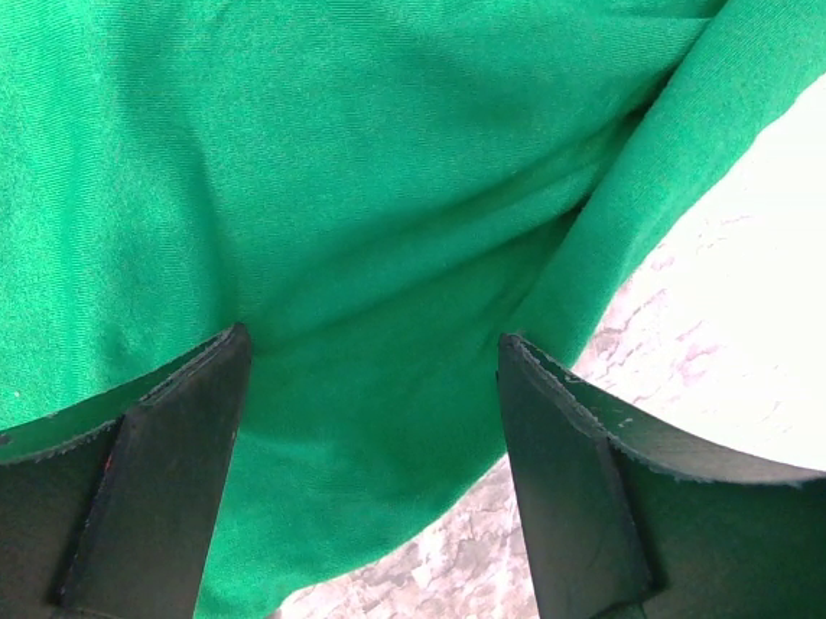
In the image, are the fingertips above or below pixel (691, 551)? above
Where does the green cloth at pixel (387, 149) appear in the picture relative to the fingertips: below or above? above
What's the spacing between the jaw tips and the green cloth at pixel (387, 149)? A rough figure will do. 5 cm
